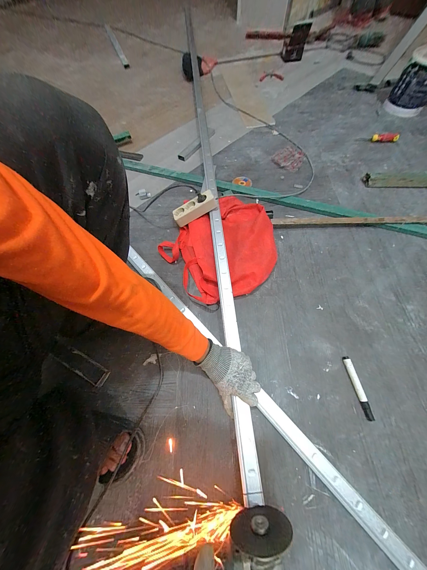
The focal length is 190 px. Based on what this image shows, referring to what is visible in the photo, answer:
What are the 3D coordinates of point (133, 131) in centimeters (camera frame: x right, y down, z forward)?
(-45.0, -85.7, 105.8)

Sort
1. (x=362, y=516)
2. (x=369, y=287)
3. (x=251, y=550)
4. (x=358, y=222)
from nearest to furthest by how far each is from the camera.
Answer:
(x=251, y=550), (x=362, y=516), (x=369, y=287), (x=358, y=222)

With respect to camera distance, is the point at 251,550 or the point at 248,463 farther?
the point at 248,463

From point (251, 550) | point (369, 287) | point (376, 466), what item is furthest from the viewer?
point (369, 287)

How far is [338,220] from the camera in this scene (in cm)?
67.4

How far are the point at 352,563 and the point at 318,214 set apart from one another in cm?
88.5

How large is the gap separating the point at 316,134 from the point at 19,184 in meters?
1.230

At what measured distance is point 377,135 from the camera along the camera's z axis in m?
0.874

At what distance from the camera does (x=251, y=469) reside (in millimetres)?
387

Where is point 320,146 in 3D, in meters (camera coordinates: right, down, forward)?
(0.512, -0.663, 0.907)

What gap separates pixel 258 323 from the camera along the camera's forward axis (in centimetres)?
55.9

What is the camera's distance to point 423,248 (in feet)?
2.114

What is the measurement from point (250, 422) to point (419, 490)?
0.378 m

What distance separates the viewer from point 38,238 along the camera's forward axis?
0.605ft

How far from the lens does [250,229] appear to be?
0.598 m

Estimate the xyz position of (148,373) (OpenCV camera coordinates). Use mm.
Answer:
(-177, 240, 515)

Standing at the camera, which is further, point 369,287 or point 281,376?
point 369,287

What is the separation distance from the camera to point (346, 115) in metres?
0.964

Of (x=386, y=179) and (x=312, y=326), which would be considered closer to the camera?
(x=312, y=326)

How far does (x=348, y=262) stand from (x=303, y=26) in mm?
1535

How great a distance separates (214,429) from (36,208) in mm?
532

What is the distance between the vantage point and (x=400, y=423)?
1.475 ft

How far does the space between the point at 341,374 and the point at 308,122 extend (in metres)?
1.161
